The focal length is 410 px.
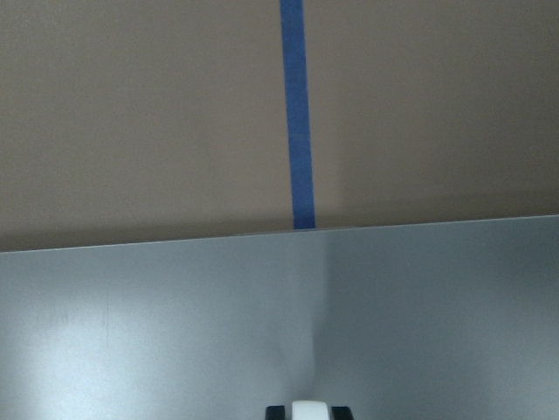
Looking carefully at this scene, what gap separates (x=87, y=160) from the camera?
185 mm

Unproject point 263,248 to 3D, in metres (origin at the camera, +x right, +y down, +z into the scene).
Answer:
(-0.007, 0.016, 0.183)

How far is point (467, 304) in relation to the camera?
183 millimetres

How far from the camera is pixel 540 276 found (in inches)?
7.14

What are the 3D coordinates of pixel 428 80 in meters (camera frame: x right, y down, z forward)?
(0.065, -0.058, 0.178)

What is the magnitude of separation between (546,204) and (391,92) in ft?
0.28

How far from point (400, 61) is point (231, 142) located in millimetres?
82

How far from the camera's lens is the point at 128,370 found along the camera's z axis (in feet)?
0.62

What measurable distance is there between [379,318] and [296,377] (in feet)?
0.15

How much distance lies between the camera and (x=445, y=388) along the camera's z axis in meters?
0.19

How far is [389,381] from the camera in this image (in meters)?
0.19

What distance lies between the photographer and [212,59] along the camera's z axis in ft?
0.59

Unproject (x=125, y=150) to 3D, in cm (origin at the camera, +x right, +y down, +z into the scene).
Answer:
(-7.0, -2.8, 18.4)

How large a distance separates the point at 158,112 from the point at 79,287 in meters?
0.09

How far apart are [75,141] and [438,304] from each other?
18.0 cm

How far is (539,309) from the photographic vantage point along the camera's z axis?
0.18m

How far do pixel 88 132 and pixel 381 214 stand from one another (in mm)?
138

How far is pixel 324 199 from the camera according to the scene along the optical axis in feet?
0.61
